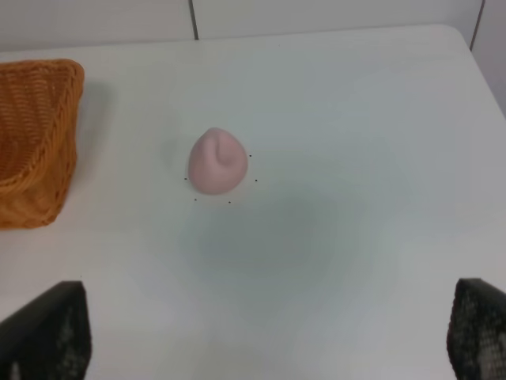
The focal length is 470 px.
What's the approach distance from the fingertips to the peach?
(A) 23.4 centimetres (B) 35.5 centimetres (C) 15.4 centimetres
=> (B) 35.5 centimetres
Which way to the peach from the tool tip, left or right?
(A) right (B) left
=> (B) left
